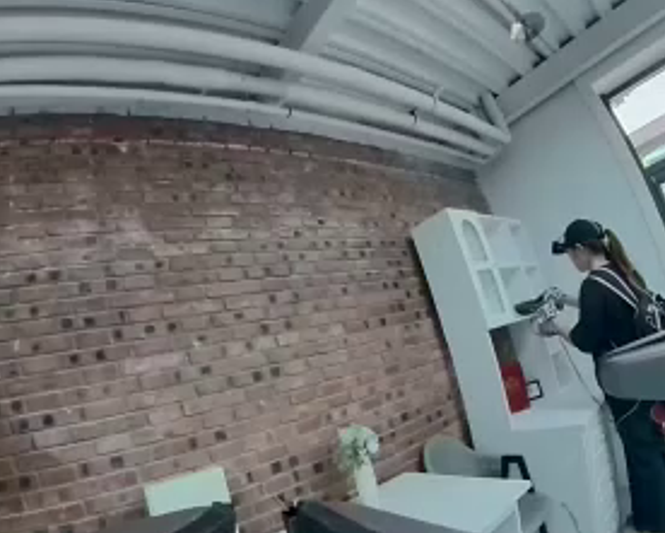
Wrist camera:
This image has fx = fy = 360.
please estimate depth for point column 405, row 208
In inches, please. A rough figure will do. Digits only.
92

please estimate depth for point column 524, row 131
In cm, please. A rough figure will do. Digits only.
294

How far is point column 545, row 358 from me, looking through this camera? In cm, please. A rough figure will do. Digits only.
225

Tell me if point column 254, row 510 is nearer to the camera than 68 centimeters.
no

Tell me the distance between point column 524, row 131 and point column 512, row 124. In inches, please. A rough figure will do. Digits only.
5

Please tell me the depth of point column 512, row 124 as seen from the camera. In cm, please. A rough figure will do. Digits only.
302

